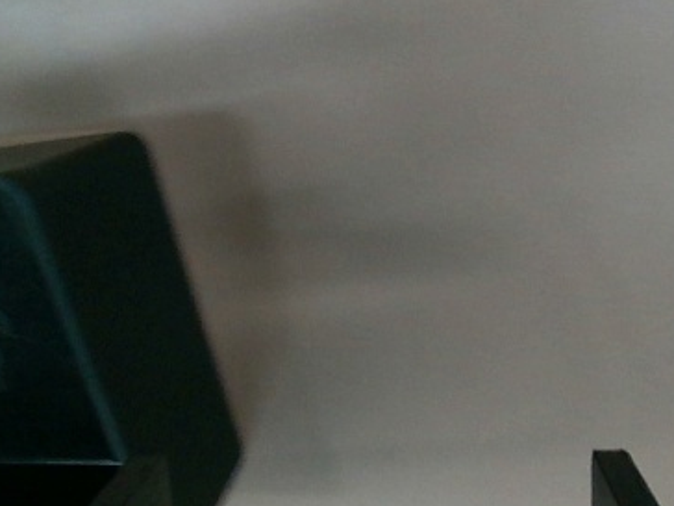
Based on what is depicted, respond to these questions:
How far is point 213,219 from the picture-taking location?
40.1cm

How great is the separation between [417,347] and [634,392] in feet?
0.38

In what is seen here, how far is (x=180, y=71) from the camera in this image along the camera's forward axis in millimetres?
371

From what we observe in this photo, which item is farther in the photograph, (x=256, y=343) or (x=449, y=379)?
(x=256, y=343)

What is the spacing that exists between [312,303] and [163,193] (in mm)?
100

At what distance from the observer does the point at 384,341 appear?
1.310 ft

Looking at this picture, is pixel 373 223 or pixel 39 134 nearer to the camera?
pixel 373 223

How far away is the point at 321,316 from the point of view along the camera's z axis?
40.6 centimetres

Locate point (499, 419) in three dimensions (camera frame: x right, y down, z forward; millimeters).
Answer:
(90, 92, 396)

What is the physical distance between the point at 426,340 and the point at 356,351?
4.2 cm

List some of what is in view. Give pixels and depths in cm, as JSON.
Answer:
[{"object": "box", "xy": [0, 330], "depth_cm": 43.4}]

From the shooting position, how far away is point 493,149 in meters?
0.33

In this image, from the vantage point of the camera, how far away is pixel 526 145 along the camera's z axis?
0.33 m

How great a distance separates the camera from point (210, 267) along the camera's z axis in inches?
16.36

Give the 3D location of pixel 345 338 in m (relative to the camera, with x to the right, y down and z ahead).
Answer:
(0.006, 0.047, 0.406)

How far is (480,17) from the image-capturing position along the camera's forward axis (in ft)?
1.02

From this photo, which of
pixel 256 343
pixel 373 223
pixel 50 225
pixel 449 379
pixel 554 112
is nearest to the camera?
pixel 50 225

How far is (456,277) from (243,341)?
0.14 metres
